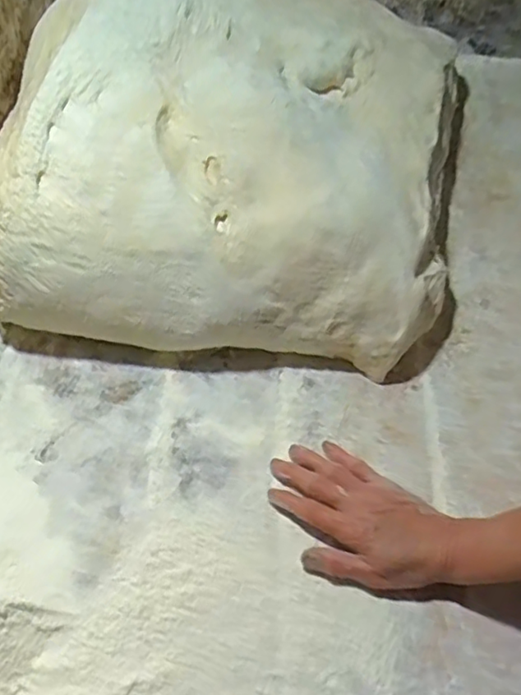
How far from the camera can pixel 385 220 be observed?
60.0 cm

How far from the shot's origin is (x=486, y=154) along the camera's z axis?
77.1 centimetres

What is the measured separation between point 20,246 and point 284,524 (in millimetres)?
343

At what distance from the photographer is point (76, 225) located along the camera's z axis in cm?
55.3

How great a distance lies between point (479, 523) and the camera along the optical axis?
1.685 ft

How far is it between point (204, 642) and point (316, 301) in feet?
1.020

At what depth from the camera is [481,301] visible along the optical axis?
0.688m

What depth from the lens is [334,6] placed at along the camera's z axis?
0.764m

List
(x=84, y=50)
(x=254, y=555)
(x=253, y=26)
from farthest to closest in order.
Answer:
(x=253, y=26), (x=84, y=50), (x=254, y=555)

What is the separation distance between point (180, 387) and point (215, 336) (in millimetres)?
67

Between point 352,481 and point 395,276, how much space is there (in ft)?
0.635

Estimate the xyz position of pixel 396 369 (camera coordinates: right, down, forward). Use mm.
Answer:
(136, 22, 640)

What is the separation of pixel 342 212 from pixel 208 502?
294mm

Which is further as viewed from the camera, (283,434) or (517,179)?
(517,179)

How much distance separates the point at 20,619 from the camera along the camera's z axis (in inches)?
19.44

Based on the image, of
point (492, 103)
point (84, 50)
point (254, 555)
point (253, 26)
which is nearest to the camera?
point (254, 555)

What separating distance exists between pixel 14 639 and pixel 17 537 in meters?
0.081

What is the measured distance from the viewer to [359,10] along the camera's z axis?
0.758 meters

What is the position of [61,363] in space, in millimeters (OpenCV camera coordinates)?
(-205, 17, 636)

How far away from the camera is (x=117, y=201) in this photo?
0.562 meters

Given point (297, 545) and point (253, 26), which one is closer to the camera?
point (297, 545)

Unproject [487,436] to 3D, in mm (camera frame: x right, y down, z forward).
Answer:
(214, 84, 607)

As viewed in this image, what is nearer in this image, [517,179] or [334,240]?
[334,240]
